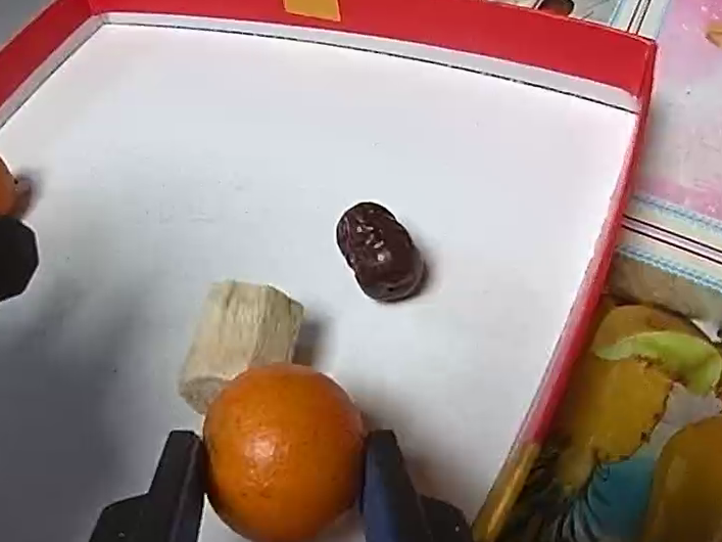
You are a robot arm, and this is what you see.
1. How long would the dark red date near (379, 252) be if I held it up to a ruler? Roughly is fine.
1 inch
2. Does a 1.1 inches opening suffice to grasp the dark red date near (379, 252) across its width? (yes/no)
yes
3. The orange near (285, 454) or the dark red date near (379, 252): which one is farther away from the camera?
the dark red date
